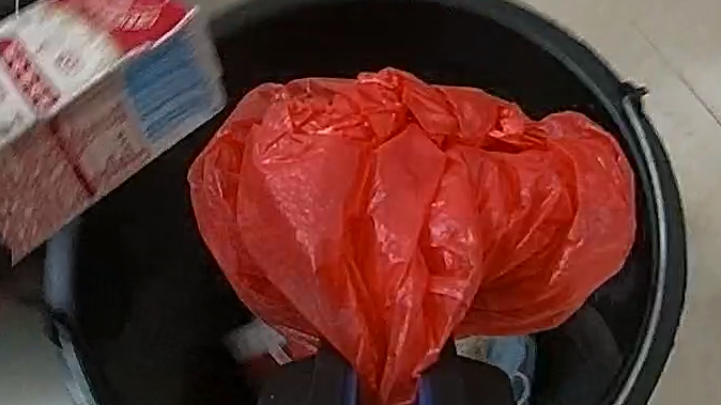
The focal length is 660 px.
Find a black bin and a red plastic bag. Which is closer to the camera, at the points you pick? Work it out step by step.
Black bin: at (142, 308), depth ≈ 28.3 cm
Red plastic bag: at (380, 216), depth ≈ 10.0 cm
Compare the depths: 10.0 < 28.3
Closer to the camera: red plastic bag
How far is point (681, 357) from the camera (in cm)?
41.6
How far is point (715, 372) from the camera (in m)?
0.407
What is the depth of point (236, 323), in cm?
37.1
